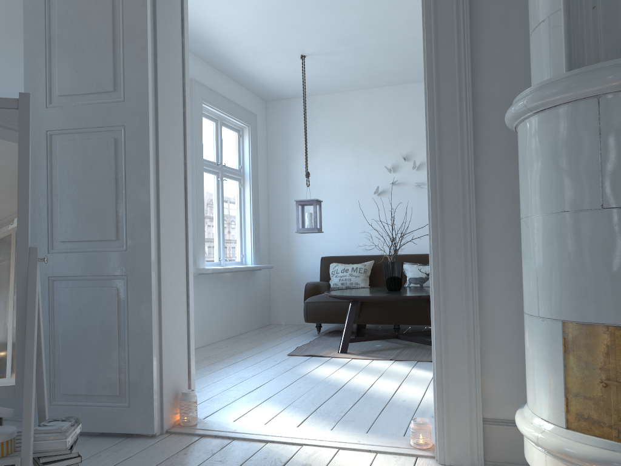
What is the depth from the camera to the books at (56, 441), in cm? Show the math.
Edges: (34, 435), (79, 432)
Actual span across the line of sight ≈ 17.1 cm
Span in pixels = √((79 − 34)² + (435 − 432)²) = 45 px
Focal length ≈ 540 px
Depth = focal length × actual span / span in pixels = 540 × 17.1 / 45 = 205.2 cm
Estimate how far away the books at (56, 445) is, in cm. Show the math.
Edges: (33, 450), (76, 443)
Actual span across the line of sight ≈ 16.3 cm
Span in pixels = √((76 − 33)² + (450 − 443)²) = 44 px
Depth = focal length × actual span / span in pixels = 540 × 16.3 / 44 = 200.0 cm
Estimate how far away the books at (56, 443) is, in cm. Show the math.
Edges: (33, 451), (77, 438)
Actual span across the line of sight ≈ 17.1 cm
Span in pixels = √((77 − 33)² + (451 − 438)²) = 46 px
Depth = focal length × actual span / span in pixels = 540 × 17.1 / 46 = 200.7 cm
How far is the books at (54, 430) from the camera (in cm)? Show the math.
Edges: (33, 430), (80, 425)
Actual span across the line of sight ≈ 17.4 cm
Span in pixels = √((80 − 33)² + (430 − 425)²) = 47 px
Depth = focal length × actual span / span in pixels = 540 × 17.4 / 47 = 199.9 cm
